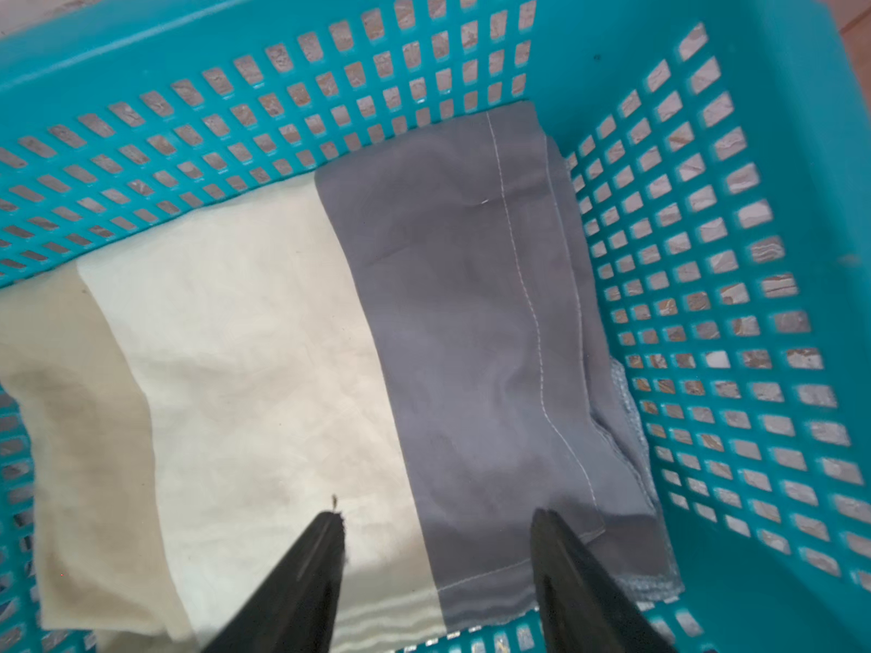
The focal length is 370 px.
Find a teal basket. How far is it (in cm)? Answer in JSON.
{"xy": [787, 170], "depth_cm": 9.7}
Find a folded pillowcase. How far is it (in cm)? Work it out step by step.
Location: (335, 367)
Edge pixels: (33, 511), (607, 345)
Span in pixels = sqrt((607 - 33)**2 + (511 - 345)**2) = 598 px
Physical span ~ 26.0 cm
Depth = focal length * physical span / span in pixels = 370 * 26.0 / 598 = 16.1 cm
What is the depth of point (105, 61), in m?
0.10
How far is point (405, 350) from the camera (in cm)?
15.9
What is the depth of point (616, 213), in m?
0.16
